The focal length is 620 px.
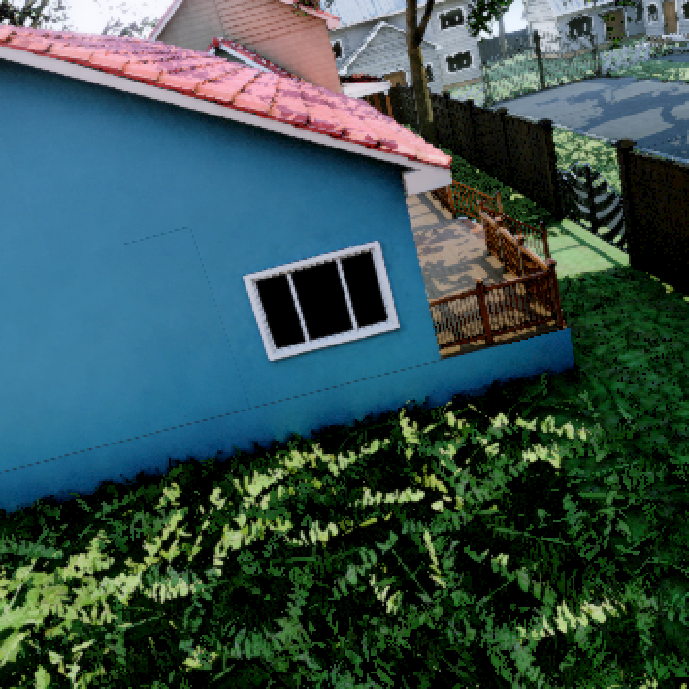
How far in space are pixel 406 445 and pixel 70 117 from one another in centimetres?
669

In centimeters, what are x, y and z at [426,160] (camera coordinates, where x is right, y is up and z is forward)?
(108, 249, 802)

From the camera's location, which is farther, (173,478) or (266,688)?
(173,478)

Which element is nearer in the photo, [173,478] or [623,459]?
[623,459]

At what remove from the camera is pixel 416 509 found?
28.4 ft

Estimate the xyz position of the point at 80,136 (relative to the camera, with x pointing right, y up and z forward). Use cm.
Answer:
(-350, 276, 773)

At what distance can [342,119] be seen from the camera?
894 cm

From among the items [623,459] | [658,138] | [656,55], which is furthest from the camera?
[656,55]

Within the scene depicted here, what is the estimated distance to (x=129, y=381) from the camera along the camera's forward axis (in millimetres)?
9399

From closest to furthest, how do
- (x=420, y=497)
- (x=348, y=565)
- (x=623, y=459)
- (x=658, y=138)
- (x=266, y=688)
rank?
(x=266, y=688)
(x=348, y=565)
(x=623, y=459)
(x=420, y=497)
(x=658, y=138)

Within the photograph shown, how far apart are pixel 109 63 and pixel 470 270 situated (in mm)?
7728

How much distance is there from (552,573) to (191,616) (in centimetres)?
402

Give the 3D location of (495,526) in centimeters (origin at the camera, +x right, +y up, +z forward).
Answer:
(178, -208, 796)

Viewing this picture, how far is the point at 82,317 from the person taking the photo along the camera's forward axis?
888 cm

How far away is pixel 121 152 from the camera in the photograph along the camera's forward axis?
7.87 meters

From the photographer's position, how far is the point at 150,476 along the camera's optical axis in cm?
1018

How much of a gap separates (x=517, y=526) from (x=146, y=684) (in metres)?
4.46

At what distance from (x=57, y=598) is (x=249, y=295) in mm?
4465

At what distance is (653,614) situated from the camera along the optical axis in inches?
265

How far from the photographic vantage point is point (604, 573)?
722cm

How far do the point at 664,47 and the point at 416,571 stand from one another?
4075cm

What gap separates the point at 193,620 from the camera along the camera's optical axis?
7.54m

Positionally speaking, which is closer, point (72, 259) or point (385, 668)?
point (385, 668)
